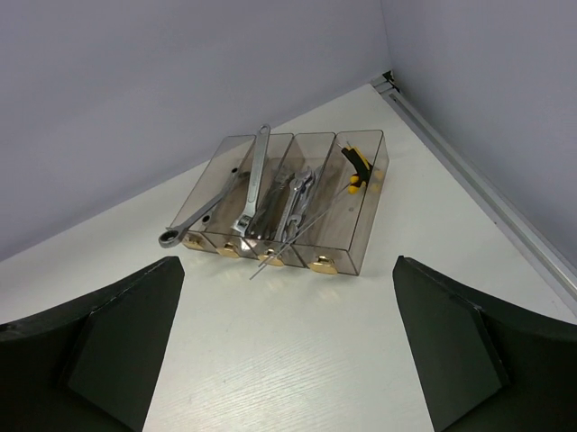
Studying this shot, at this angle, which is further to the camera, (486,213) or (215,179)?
(215,179)

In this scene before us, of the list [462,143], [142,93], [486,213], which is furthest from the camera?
[142,93]

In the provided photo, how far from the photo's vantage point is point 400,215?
509 millimetres

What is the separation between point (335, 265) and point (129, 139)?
511 mm

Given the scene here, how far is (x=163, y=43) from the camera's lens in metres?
0.61

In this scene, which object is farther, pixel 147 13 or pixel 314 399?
pixel 147 13

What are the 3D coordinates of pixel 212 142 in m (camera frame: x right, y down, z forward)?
(-0.158, -0.156, 0.769)

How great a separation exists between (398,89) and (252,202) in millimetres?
384

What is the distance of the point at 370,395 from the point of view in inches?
15.10

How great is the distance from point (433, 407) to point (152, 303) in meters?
0.10

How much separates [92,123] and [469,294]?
0.75 meters

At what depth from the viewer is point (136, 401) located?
0.352 feet

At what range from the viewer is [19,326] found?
0.08 m

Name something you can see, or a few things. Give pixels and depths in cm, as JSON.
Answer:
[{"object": "yellow-and-black-handled drivers", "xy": [359, 168], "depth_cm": 53.4}]

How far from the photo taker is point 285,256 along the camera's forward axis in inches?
19.56

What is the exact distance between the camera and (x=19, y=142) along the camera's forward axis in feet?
2.21

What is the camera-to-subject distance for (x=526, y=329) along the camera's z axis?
6.8 cm

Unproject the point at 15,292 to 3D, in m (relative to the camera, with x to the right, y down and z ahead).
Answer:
(-0.569, 0.166, 0.741)
